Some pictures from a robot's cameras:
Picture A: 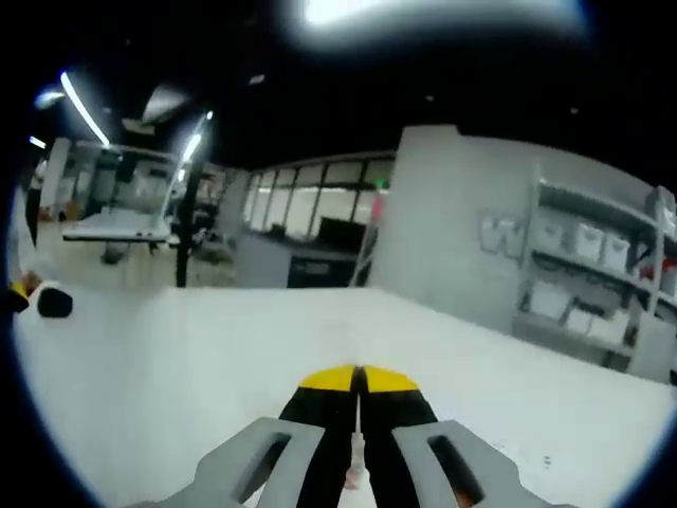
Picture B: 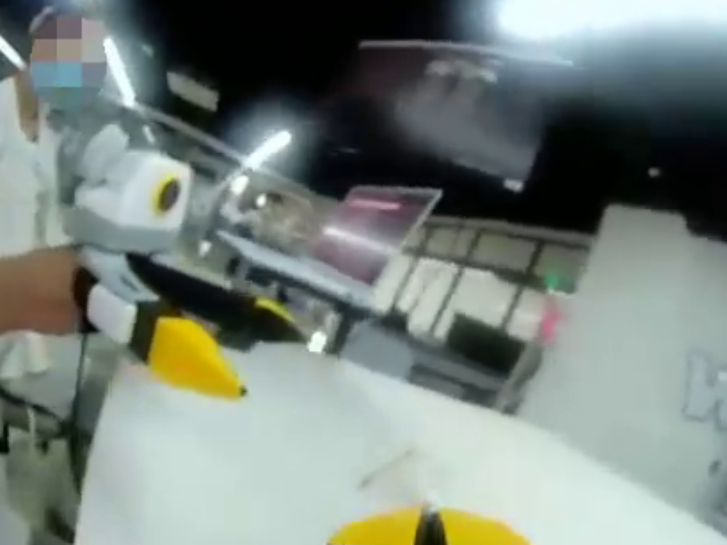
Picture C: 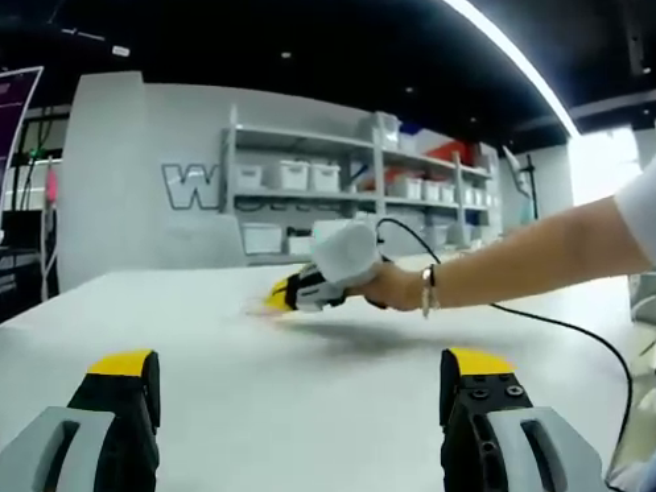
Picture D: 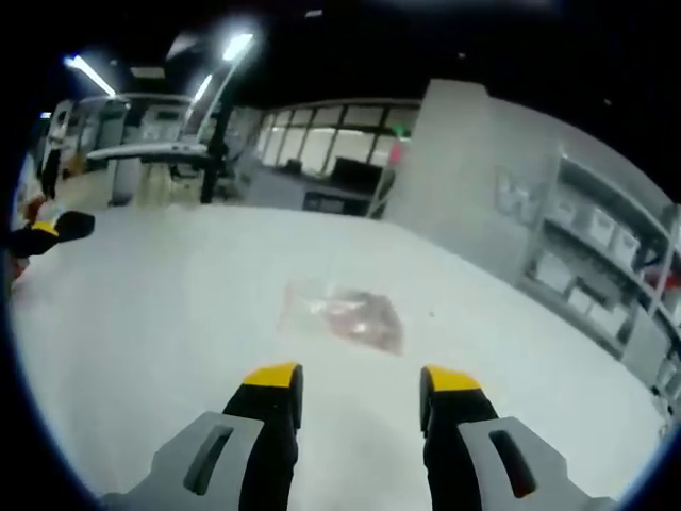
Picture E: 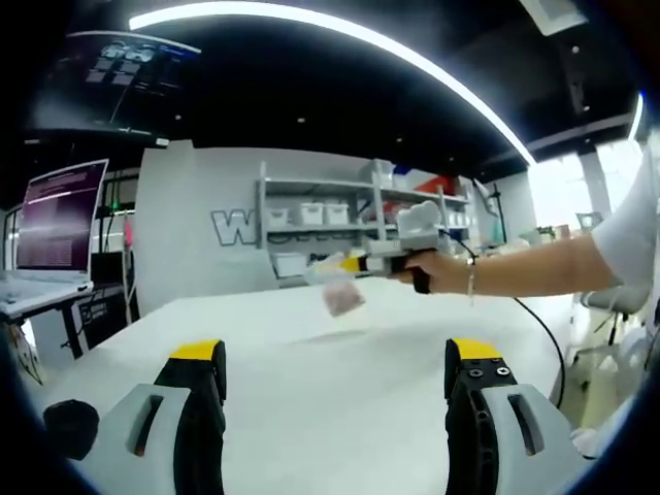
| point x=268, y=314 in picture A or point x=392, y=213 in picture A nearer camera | point x=268, y=314 in picture A |
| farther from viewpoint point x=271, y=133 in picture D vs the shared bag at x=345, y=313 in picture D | point x=271, y=133 in picture D |
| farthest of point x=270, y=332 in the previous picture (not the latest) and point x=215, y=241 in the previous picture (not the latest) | point x=215, y=241 in the previous picture (not the latest) |
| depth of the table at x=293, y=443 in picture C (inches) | 5.8 |
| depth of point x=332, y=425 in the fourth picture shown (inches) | 4.8 |
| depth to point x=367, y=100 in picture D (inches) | 124.9 |
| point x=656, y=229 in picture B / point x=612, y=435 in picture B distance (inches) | 72.7 |
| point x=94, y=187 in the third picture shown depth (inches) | 80.8 |
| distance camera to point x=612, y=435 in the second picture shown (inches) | 87.9 |
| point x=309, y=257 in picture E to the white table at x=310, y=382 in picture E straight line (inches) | 119.3 |
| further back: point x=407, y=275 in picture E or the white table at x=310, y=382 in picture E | point x=407, y=275 in picture E |
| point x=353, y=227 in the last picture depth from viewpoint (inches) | 111.9 |
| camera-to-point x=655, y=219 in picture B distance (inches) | 102.9 |
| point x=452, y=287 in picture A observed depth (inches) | 45.7 |
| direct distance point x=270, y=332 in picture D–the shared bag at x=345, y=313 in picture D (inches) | 3.6 |
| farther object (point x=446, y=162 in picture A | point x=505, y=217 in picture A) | point x=446, y=162 in picture A |
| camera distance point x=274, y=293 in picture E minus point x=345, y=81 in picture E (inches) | -40.8 |
